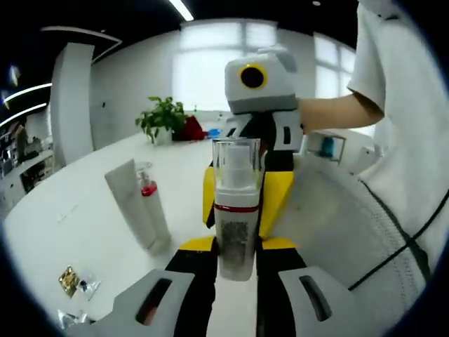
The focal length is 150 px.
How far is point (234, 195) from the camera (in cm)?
8.7
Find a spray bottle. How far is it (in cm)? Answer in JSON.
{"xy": [237, 175], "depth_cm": 8.8}
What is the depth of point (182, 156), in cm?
77.3
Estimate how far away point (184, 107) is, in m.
2.302
